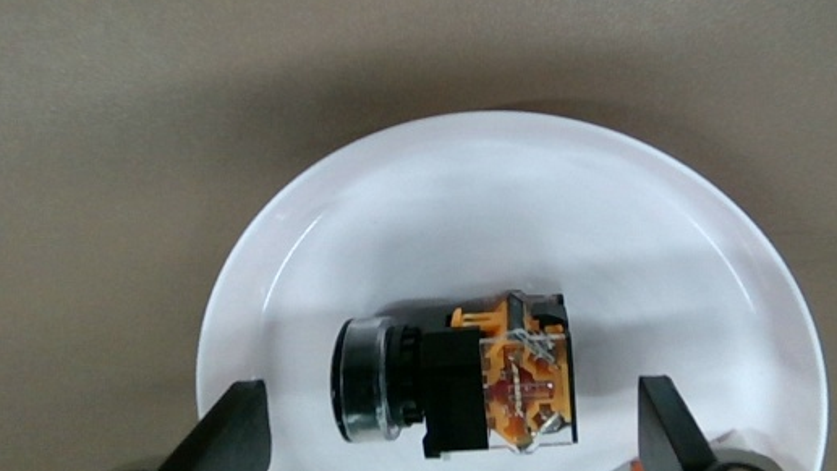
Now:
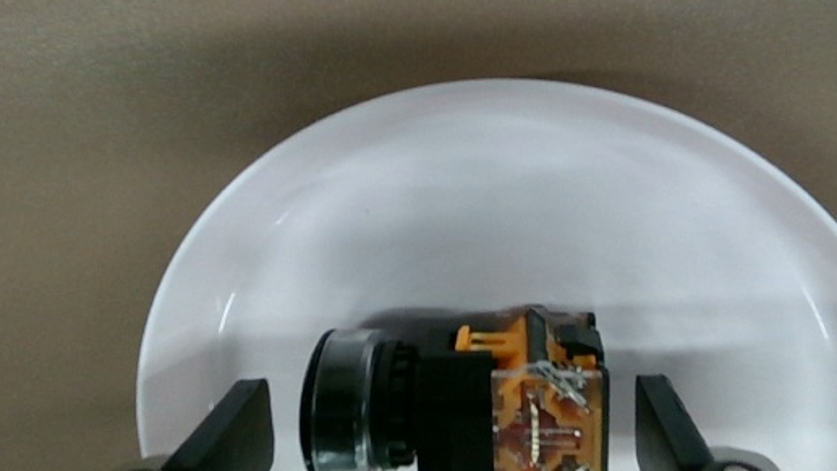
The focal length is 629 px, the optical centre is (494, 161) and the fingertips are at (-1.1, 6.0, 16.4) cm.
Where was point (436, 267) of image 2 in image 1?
[433, 263]
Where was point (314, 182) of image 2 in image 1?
[332, 201]
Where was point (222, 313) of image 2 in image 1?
[262, 309]
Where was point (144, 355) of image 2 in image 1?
[202, 343]
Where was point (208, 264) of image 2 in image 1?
[249, 273]
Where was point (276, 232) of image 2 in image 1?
[302, 243]
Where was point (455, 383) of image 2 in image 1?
[452, 352]
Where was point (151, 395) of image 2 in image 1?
[207, 373]
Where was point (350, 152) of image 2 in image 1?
[360, 176]
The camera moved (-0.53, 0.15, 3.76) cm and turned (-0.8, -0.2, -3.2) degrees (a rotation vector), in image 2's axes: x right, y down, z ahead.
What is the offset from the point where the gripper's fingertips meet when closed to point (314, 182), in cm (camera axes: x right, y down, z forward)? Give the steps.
In image 1: (332, 201)
Lens distortion: small
With the camera's turn undone = (332, 201) rotated by (0.8, 0.2, 3.2) degrees = (333, 183)
Shift in x = 333 - 314 = 19 px
Pixels from centre = 333 - 494 = -161 px
Depth = (focal length · move right - pixels from centre · move ahead) / shift = (629 · (-0.53) - (-161) · 3.76) / 19 = (-333.37 - (-605.36)) / 19 = 271.99 / 19 = 14.3 cm
Right of the camera = (x - centre x) · depth / focal length = (314 - 494) · 14.3 / 629 = -4.1 cm
Down from the camera = (y - centre y) · depth / focal length = (182 - 161) · 14.3 / 629 = 0.5 cm
Offset = (right, down, depth) - fingertips = (-4.1, 0.5, 14.3) - (-1.1, 6.0, 16.4) = (-3.0, -5.5, -2.1) cm
Would the fingertips close on that exact spot? no
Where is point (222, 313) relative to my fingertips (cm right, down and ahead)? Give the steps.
In image 1: (262, 309)
Lens distortion: small
With the camera's turn undone = (262, 309) rotated by (0.8, 0.2, 3.2) degrees = (258, 287)
Shift in x = 258 - 222 = 36 px
Pixels from centre = 258 - 494 = -236 px
Depth = (focal length · move right - pixels from centre · move ahead) / shift = (629 · (-0.53) - (-236) · 3.76) / 36 = (-333.37 - (-887.36)) / 36 = 553.99 / 36 = 15.4 cm
Right of the camera = (x - centre x) · depth / focal length = (222 - 494) · 15.4 / 629 = -6.7 cm
Down from the camera = (y - centre y) · depth / focal length = (313 - 161) · 15.4 / 629 = 3.7 cm
Offset = (right, down, depth) - fingertips = (-6.7, 3.7, 15.4) - (-1.1, 6.0, 16.4) = (-5.6, -2.3, -1.0) cm
Would the fingertips close on that exact spot? no
